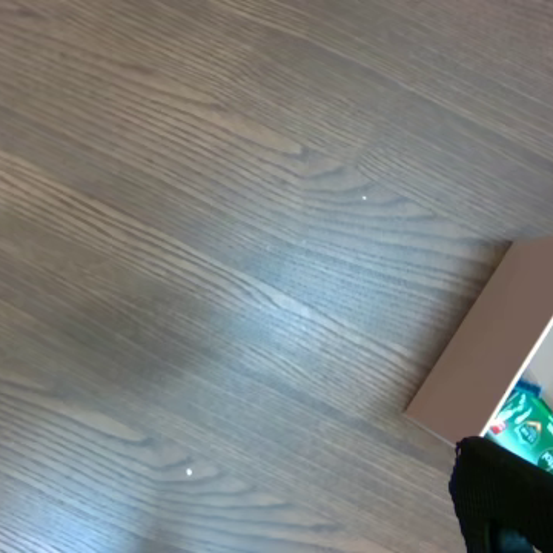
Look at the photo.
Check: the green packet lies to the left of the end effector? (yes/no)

No.

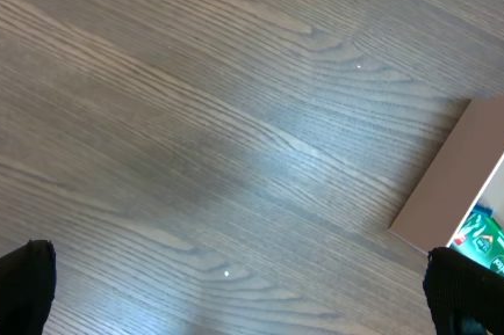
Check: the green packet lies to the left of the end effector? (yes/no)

No.

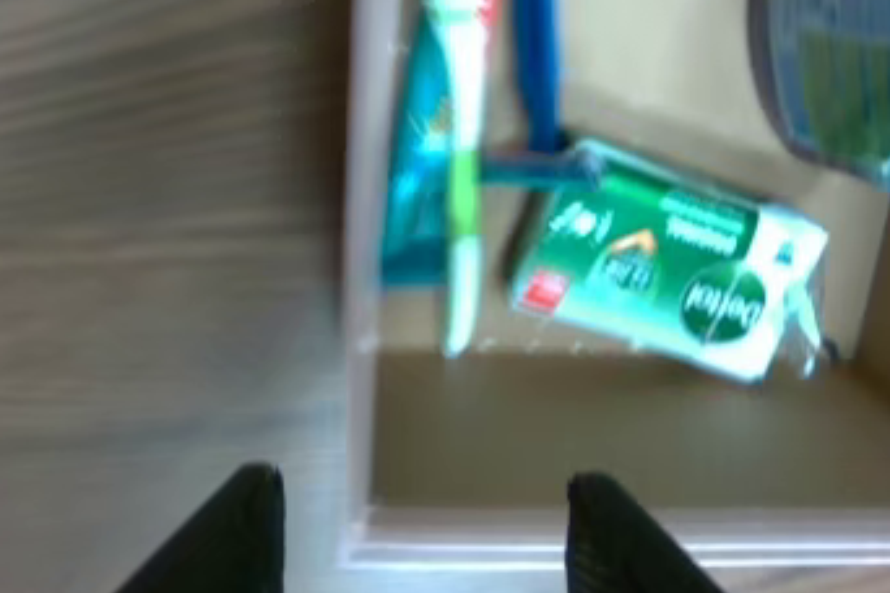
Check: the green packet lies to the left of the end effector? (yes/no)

No.

